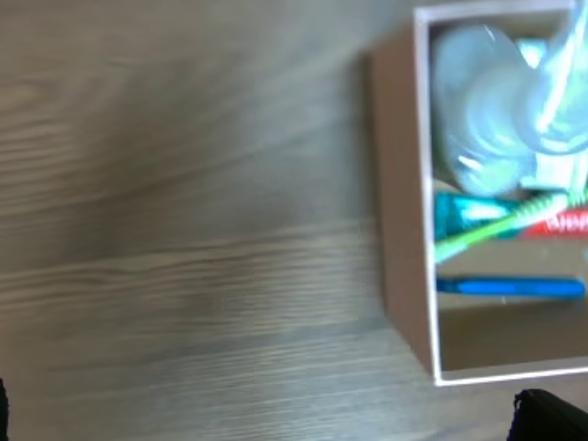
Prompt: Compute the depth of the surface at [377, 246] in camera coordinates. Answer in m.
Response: roughly 0.38 metres

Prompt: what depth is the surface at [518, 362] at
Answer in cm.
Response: roughly 30 centimetres

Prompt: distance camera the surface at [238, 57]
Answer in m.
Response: roughly 0.35 metres

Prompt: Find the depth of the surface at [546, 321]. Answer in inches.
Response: roughly 14 inches

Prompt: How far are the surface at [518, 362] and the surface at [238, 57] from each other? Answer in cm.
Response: roughly 25 centimetres

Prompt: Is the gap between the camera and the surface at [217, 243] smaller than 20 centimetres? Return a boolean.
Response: false

